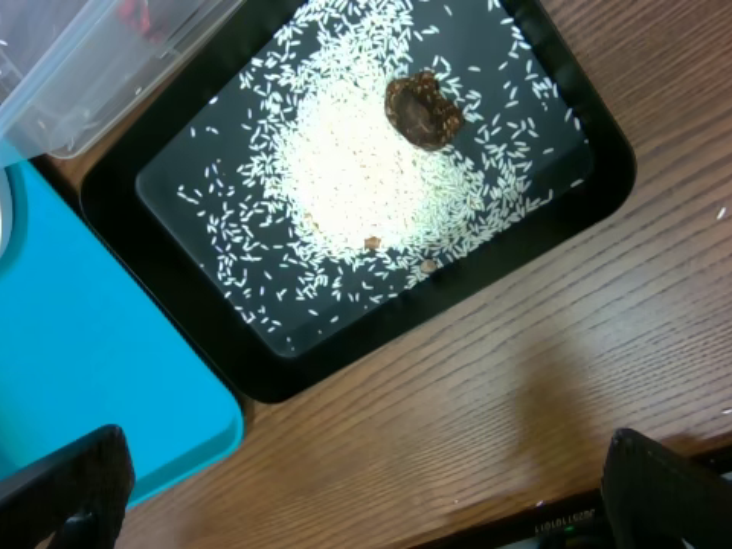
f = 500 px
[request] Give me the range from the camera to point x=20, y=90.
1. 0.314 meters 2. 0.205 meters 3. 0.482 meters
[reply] 2
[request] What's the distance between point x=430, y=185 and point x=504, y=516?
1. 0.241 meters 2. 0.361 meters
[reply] 1
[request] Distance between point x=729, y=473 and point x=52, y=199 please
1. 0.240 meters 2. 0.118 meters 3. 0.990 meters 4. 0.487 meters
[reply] 4
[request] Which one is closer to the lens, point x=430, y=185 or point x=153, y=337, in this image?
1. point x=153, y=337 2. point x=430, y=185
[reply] 2
